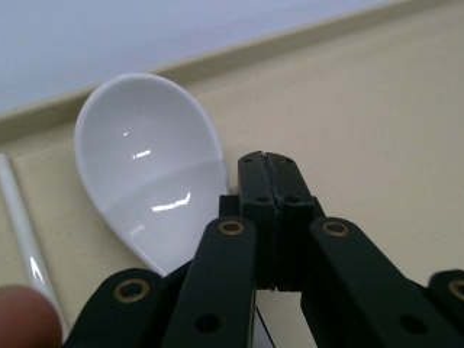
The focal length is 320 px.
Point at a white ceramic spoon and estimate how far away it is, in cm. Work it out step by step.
Location: (145, 164)
Opposite edges: (96, 205), (212, 128)
Apparent size = √((212 - 96)² + (205 - 128)²) = 139 px
True size ≈ 4.3 cm
Depth = focal length · true size / apparent size = 320 · 4.3 / 139 = 9.9 cm
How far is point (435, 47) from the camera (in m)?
0.17
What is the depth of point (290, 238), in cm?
7.9
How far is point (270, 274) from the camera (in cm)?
8.0
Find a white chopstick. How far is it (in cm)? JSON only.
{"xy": [22, 232], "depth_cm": 9.2}
